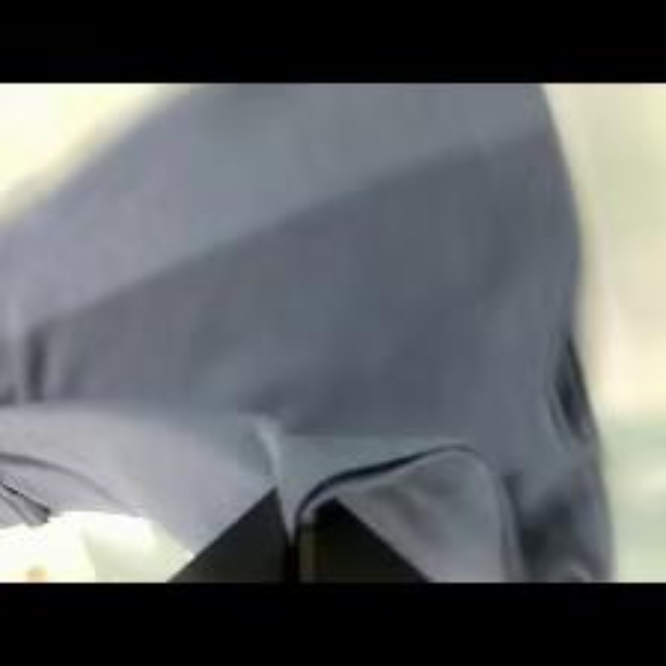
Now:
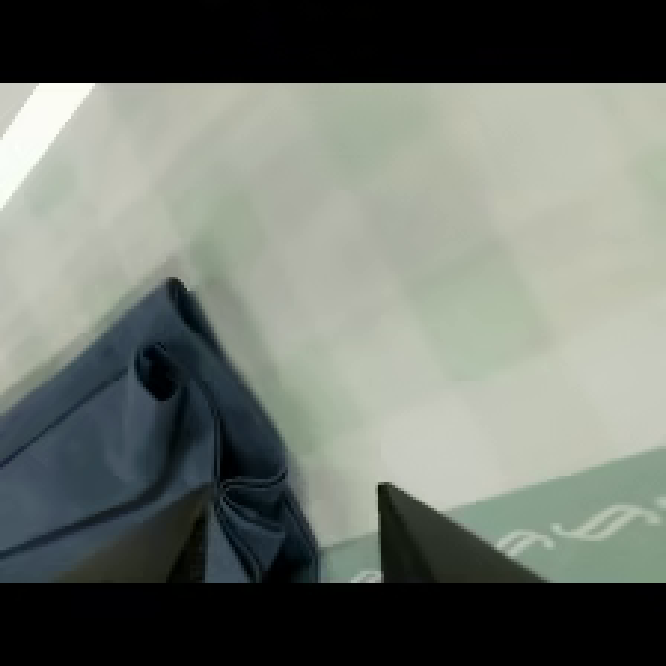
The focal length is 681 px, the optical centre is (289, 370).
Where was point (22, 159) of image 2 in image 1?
out of view
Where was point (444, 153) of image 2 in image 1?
out of view
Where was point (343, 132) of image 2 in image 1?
out of view
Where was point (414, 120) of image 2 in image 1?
out of view
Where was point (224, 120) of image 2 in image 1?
out of view
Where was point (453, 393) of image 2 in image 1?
out of view
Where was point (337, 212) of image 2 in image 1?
out of view
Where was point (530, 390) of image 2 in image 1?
out of view
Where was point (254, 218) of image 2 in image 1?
out of view
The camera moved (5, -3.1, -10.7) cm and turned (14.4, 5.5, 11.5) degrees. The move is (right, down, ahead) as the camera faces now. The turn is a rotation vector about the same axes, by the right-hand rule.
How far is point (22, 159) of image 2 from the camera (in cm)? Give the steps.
In image 1: out of view, so can't triangulate
Estimated depth ≈ 34.8 cm
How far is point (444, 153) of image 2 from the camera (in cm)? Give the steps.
In image 1: out of view, so can't triangulate
Estimated depth ≈ 22.7 cm
